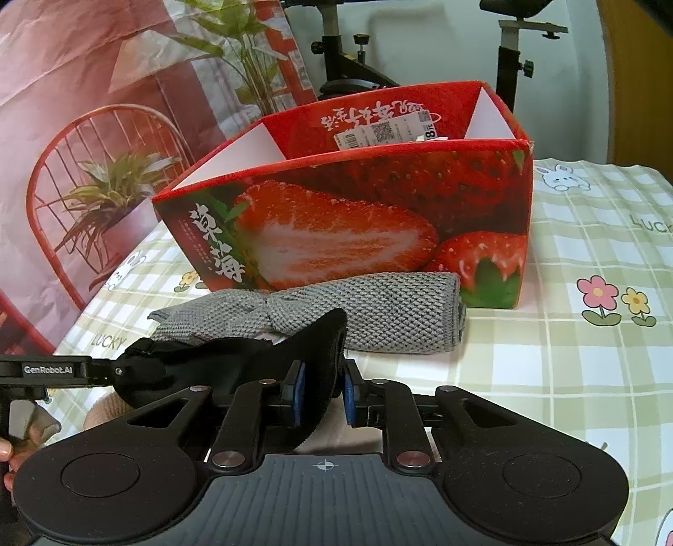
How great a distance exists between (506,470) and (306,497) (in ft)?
0.129

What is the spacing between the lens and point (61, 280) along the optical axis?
0.483 metres

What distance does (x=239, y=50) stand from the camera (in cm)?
65.2

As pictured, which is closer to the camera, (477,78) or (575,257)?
(575,257)

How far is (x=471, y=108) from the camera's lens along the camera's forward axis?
0.936 ft

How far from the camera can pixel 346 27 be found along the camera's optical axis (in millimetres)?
954

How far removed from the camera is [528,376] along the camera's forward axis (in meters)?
0.166

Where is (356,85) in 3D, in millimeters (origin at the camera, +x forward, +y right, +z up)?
(894, 118, 709)

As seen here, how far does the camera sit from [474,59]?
2.636ft

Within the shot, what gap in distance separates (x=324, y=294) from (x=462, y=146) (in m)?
0.139

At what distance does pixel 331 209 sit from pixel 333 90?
3.282 ft

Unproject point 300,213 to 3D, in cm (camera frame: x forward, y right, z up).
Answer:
(21.2, -1.4, 5.5)

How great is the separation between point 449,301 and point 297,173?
122 mm

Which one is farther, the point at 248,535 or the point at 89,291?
the point at 89,291

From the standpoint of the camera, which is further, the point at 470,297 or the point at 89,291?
the point at 89,291

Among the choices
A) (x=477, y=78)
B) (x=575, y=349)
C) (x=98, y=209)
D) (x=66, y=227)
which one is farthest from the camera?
(x=477, y=78)

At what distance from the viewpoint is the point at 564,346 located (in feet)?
0.549

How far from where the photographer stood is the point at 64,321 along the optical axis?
0.501 metres

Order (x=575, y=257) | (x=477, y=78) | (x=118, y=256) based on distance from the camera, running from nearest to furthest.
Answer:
(x=575, y=257), (x=118, y=256), (x=477, y=78)

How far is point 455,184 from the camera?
0.155 m

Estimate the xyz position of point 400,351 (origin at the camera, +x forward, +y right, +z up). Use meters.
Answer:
(0.206, 0.053, -0.038)

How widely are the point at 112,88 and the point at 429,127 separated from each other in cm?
63.7

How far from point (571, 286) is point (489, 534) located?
0.796 ft
